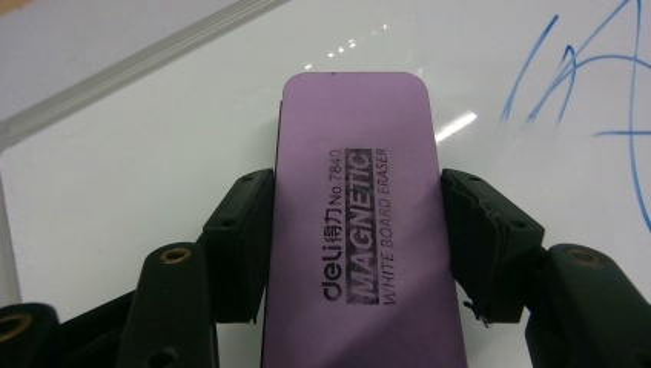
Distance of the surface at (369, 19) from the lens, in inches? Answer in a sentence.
Seen from the camera, the surface at (369, 19) lies at a depth of 6.7 inches.
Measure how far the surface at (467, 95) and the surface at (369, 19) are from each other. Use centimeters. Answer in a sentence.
The vector from the surface at (467, 95) to the surface at (369, 19) has a length of 6.5 centimeters.
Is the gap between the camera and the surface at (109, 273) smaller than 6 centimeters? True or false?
False
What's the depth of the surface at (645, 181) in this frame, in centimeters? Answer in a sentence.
The surface at (645, 181) sits 12.2 centimeters from the camera.
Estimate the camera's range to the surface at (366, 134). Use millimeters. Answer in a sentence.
The surface at (366, 134) is at a depth of 97 millimeters.
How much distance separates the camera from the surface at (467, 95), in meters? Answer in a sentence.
The camera is separated from the surface at (467, 95) by 0.145 meters.
